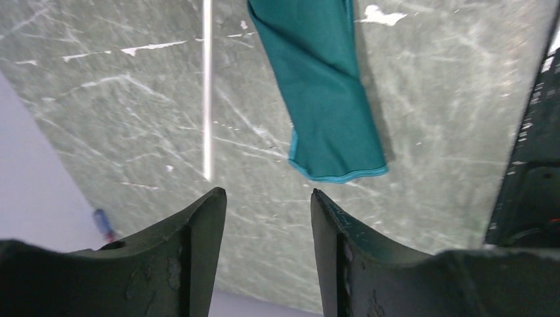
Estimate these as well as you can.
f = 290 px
Is the white stick at a distance of less than 4 inches from the tips of the gripper fingers? -> no
